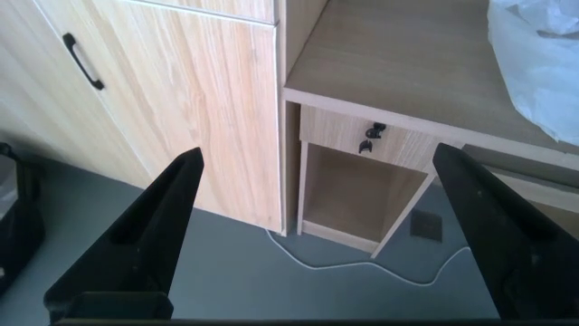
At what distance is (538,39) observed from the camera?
0.428 meters

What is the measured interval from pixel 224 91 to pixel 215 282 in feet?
2.184

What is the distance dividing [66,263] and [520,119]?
1272 millimetres

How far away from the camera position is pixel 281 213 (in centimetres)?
85.2

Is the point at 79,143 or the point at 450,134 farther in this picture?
the point at 79,143

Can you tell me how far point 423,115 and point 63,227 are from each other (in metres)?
1.202

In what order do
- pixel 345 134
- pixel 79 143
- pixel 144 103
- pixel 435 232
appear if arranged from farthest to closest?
pixel 435 232, pixel 79 143, pixel 144 103, pixel 345 134

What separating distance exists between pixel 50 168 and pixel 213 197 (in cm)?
79.8

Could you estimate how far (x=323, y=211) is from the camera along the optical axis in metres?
0.969

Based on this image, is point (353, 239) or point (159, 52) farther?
point (353, 239)

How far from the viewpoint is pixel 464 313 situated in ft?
3.016

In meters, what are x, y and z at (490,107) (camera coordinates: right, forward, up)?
(0.311, 0.480, 0.096)

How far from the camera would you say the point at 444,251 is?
1026 mm

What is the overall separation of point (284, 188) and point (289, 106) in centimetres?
27.0

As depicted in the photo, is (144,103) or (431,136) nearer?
(431,136)

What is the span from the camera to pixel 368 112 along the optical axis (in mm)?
475

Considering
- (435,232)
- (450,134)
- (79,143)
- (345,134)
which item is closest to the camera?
(450,134)

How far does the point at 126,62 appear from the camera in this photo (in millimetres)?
535

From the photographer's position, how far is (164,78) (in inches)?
21.27

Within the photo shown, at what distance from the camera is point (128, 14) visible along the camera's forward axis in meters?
0.453

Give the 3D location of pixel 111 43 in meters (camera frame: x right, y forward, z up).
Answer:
(-0.316, 0.511, 0.213)

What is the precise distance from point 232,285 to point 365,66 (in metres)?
0.761

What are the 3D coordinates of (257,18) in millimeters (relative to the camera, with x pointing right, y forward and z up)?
(-50, 403, 200)
